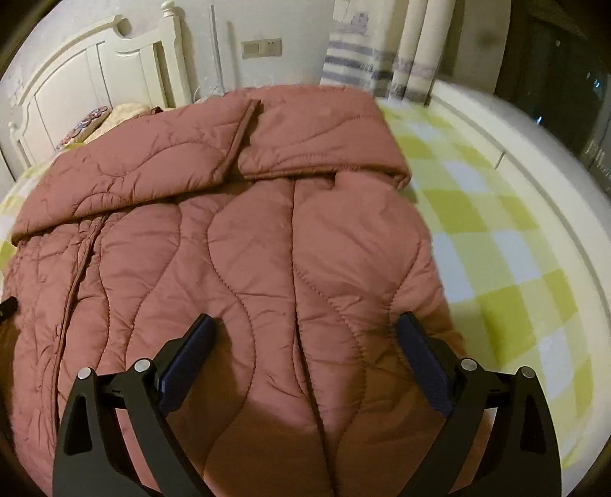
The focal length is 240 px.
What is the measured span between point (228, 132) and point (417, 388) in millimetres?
225

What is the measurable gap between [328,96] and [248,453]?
1.030 feet

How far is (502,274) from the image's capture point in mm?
138

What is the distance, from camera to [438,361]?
0.07 metres

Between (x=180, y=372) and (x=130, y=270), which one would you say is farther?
(x=130, y=270)

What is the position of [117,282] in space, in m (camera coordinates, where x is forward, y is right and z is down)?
(0.114, -0.119, 0.018)

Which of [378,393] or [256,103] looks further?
[256,103]

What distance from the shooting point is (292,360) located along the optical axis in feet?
0.33

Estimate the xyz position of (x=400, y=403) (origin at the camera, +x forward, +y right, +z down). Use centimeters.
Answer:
(9.0, 4.5, 7.1)

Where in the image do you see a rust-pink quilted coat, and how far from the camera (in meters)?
(229, 237), 0.140 meters

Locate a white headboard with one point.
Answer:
(96, 77)

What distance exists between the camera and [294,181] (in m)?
0.17

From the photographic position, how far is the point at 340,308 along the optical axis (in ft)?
0.36

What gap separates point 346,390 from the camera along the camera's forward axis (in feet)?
0.31

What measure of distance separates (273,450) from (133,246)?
14.8cm

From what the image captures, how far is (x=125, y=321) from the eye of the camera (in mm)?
105

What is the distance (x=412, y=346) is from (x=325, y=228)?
77 mm

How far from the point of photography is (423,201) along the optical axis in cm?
18.3
